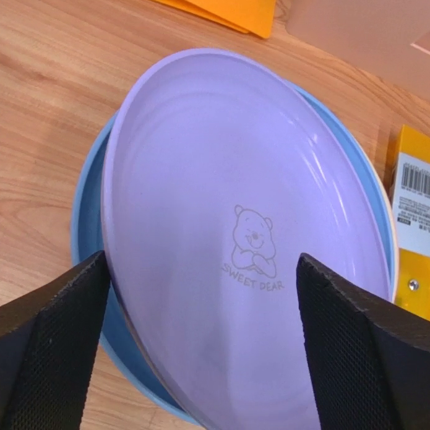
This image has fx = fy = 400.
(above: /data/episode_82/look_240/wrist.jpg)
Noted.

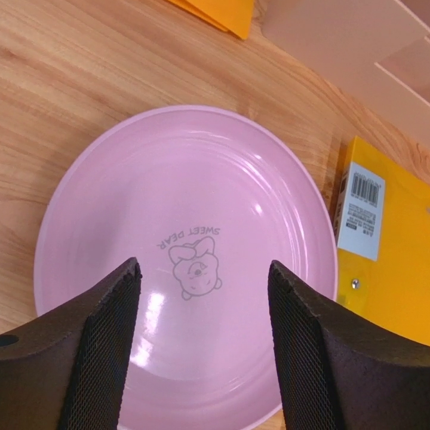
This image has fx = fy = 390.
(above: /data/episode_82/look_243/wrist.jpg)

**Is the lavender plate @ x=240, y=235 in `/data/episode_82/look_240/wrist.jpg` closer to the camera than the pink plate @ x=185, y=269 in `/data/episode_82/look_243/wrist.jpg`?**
Yes.

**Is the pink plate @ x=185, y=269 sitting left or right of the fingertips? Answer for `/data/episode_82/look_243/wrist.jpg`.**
left

